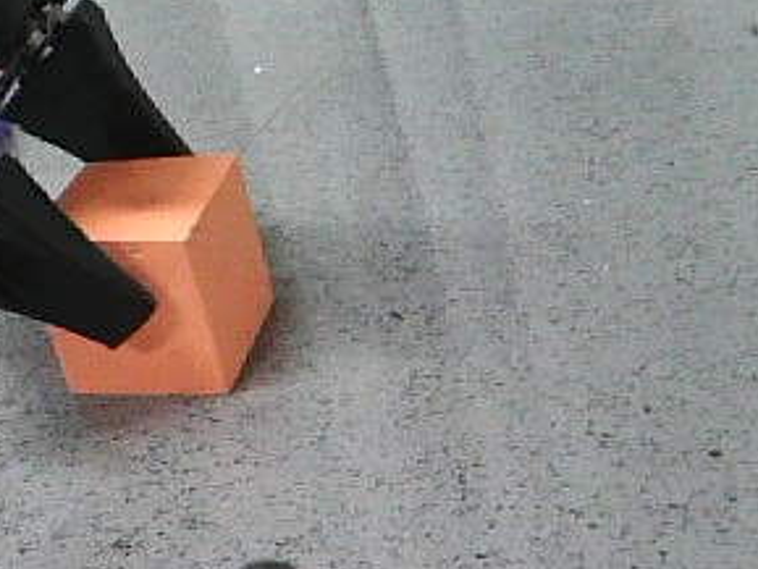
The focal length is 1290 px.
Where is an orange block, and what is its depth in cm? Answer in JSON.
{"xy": [171, 216], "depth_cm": 41.3}
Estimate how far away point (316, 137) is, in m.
0.592
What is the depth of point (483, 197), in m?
0.508
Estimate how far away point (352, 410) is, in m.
0.408
